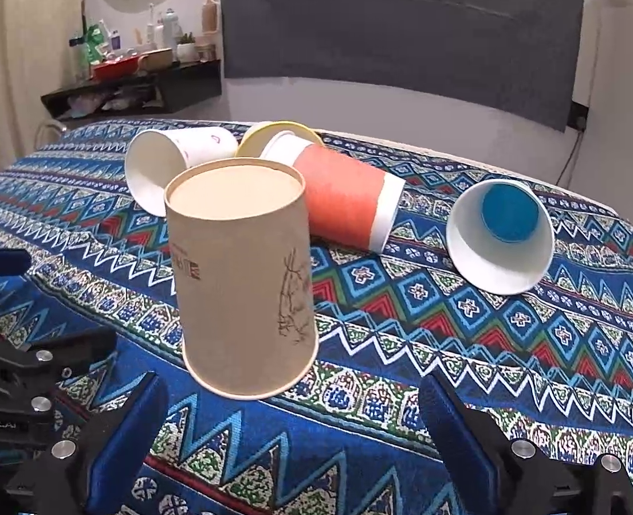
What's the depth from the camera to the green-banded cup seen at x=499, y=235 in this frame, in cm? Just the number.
27.6
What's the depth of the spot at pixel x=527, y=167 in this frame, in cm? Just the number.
98.9
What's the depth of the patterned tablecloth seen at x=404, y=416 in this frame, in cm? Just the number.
14.4
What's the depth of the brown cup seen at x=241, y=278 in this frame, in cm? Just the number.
11.5
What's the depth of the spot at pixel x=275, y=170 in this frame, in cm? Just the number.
13.8
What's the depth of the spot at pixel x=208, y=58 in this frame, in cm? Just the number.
105.1
